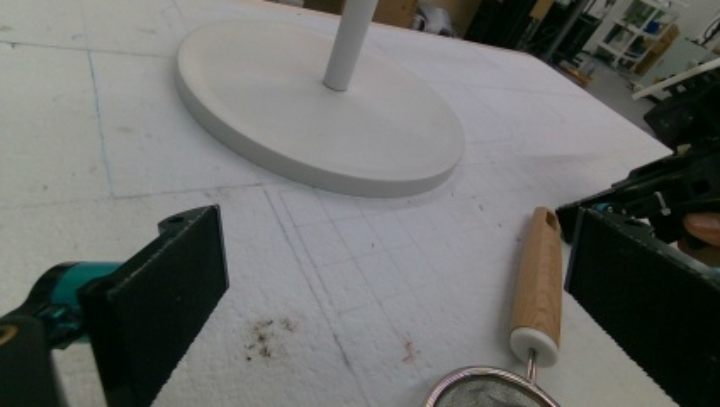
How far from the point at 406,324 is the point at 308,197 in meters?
0.080

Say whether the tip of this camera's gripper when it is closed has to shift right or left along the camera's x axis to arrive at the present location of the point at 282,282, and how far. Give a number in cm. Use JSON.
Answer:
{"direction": "left", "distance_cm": 4.1}

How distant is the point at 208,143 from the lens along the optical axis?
19.5cm

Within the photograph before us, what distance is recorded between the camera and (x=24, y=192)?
140 mm

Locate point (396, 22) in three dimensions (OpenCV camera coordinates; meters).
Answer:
(0.189, -0.945, 1.919)

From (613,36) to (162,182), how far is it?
541.3cm

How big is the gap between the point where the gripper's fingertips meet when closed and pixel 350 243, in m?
0.069

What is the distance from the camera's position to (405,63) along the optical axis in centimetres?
39.1

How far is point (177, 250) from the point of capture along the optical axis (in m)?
0.066

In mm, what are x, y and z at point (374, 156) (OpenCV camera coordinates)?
(8, -28, 221)

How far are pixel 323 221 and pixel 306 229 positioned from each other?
0.012 metres

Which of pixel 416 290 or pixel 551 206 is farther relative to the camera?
pixel 551 206

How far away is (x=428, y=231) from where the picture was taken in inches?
8.13

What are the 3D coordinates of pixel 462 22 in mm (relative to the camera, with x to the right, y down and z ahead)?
(774, -1369, 2774)

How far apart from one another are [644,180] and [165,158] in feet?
0.972

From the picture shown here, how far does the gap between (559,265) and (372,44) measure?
304mm

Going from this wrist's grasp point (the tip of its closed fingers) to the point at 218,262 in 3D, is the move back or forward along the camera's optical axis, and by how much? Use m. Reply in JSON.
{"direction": "back", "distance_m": 0.031}

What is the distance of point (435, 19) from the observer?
2.338 metres

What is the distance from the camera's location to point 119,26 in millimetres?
250

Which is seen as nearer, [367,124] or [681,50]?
[367,124]

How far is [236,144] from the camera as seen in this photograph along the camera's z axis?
0.196 metres

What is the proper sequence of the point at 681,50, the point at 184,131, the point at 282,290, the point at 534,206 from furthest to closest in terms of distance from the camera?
the point at 681,50, the point at 534,206, the point at 184,131, the point at 282,290

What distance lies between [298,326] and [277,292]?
0.054ft

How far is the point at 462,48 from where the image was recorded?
1.703 feet

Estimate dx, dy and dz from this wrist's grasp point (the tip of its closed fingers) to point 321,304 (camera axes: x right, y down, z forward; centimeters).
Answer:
(-2.5, 3.4, 3.7)

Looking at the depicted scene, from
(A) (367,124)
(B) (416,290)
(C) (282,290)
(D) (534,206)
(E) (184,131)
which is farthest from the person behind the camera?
(D) (534,206)
